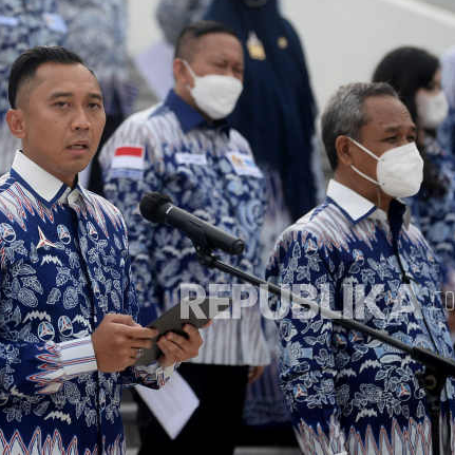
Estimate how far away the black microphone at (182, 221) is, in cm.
489.1
